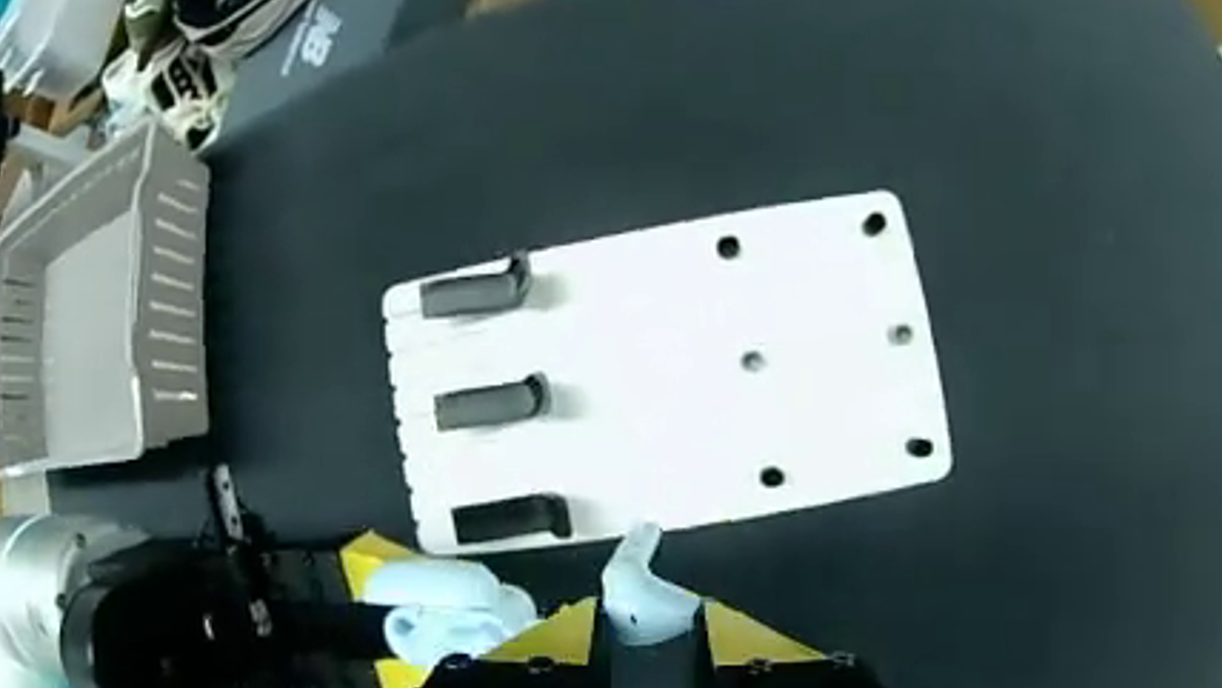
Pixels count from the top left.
What's the white board's width?
(A) 15.6cm (B) 24.1cm
Answer:
A
